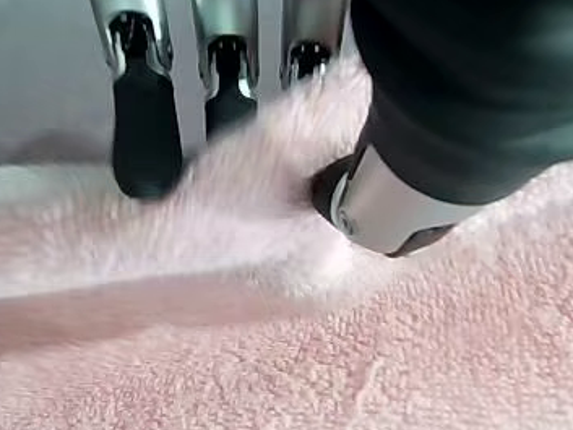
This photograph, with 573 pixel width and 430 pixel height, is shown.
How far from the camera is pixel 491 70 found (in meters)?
0.06

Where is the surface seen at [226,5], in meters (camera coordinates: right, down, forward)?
(-0.016, -0.055, 0.132)

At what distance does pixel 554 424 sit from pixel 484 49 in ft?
0.32

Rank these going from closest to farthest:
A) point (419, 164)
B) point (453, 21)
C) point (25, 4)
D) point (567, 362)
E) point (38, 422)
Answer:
point (453, 21), point (419, 164), point (567, 362), point (38, 422), point (25, 4)

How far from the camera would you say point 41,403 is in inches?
6.16

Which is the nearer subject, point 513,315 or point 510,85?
point 510,85

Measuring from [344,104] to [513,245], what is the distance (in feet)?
0.18

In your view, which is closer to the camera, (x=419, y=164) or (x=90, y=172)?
(x=419, y=164)

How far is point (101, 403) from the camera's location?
5.93 inches

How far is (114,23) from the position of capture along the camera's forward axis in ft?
0.42

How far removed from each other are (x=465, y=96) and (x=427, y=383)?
0.09 metres

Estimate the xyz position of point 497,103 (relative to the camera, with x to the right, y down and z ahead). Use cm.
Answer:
(2.8, -1.5, 6.5)

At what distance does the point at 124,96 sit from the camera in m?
0.13

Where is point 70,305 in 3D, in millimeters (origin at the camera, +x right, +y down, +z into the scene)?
(-65, 27, 158)

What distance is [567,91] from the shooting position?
0.06 m

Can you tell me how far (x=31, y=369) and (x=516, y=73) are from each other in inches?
6.26

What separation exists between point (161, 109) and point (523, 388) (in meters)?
0.11

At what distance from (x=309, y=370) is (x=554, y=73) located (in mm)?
99

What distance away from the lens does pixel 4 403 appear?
160 millimetres

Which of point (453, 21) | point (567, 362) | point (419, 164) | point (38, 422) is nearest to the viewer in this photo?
point (453, 21)

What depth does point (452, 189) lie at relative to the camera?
8.6cm

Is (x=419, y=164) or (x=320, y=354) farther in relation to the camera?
(x=320, y=354)

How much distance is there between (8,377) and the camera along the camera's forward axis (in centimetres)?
16.3
